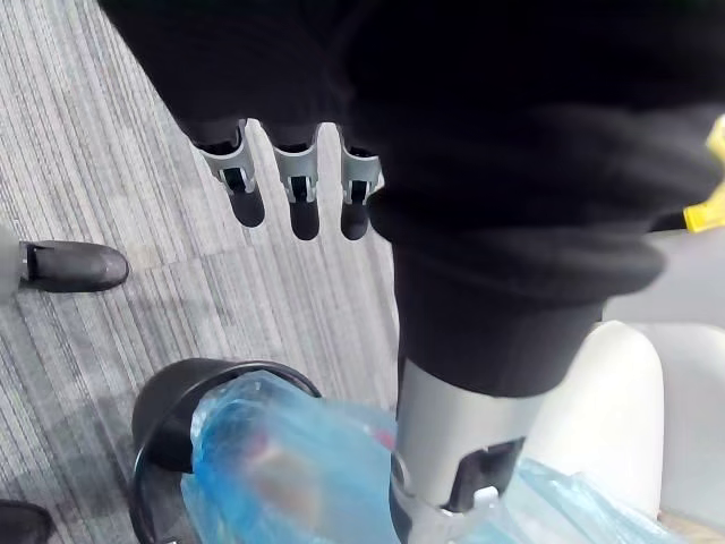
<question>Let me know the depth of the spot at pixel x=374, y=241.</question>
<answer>0.781 meters</answer>
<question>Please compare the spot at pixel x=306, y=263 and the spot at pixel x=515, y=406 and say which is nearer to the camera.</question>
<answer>the spot at pixel x=515, y=406</answer>
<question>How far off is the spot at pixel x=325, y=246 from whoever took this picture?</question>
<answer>0.703 meters</answer>
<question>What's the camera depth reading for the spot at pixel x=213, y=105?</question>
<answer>0.072 meters</answer>
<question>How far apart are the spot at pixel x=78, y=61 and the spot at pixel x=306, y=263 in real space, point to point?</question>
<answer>0.434 meters</answer>
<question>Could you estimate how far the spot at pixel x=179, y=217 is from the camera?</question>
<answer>0.537 meters</answer>
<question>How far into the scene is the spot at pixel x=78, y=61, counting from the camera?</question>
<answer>0.462 meters</answer>
